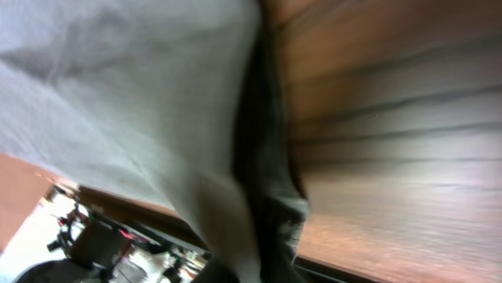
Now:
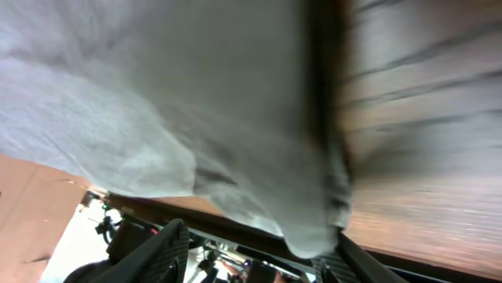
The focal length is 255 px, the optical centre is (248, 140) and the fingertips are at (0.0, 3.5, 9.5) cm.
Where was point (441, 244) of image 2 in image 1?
[378, 261]
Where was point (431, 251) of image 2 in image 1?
[372, 267]
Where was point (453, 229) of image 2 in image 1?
[383, 248]
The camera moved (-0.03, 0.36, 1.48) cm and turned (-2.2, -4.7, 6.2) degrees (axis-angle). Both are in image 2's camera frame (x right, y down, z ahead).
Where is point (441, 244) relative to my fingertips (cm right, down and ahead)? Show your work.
Same point in image 1: (378, 261)
Lens distortion: small
With the camera's turn undone = (378, 261) rotated by (2.2, 4.7, -6.2) degrees = (416, 239)
Disparity in x = 416 - 441 = -25 px
Pixels from centre = 416 - 248 = 168 px
Depth = (focal length * move right - pixels from centre * move ahead) / disparity = (255 * (-0.03) - 168 * 1.48) / (-25) = (-7.65 - 248.64) / (-25) = -256.29 / (-25) = 10.3 cm
Right of the camera = (x - centre x) * depth / focal length = (441 - 248) * 10.3 / 255 = 7.8 cm
Down from the camera = (y - centre y) * depth / focal length = (244 - 140) * 10.3 / 255 = 4.2 cm
Offset = (right, down, depth) - fingertips = (7.8, 4.2, 10.3) - (0.0, 3.5, 9.5) = (7.8, 0.7, 0.8) cm
Between the fingers? no
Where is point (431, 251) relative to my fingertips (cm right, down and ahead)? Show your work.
Same point in image 1: (372, 267)
Lens distortion: small
With the camera's turn undone = (372, 267) rotated by (2.2, 4.7, -6.2) degrees = (410, 245)
Disparity in x = 410 - 431 = -21 px
Pixels from centre = 410 - 248 = 162 px
Depth = (focal length * move right - pixels from centre * move ahead) / disparity = (255 * (-0.03) - 162 * 1.48) / (-21) = (-7.65 - 239.76) / (-21) = -247.41 / (-21) = 11.8 cm
Right of the camera = (x - centre x) * depth / focal length = (431 - 248) * 11.8 / 255 = 8.5 cm
Down from the camera = (y - centre y) * depth / focal length = (251 - 140) * 11.8 / 255 = 5.1 cm
Offset = (right, down, depth) - fingertips = (8.5, 5.1, 11.8) - (0.0, 3.5, 9.5) = (8.5, 1.6, 2.3) cm
Between the fingers? no
